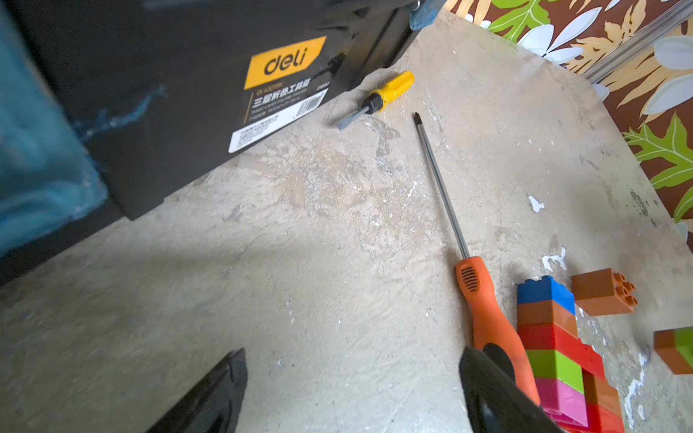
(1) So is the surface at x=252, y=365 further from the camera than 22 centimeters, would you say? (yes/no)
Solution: no
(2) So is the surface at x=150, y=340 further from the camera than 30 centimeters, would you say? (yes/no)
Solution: no
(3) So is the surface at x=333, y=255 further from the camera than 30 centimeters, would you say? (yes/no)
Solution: no
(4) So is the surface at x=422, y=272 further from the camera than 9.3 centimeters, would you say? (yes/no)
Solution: yes
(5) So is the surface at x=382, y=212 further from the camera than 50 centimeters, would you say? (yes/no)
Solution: no
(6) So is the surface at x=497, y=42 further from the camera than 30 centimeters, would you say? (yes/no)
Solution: yes
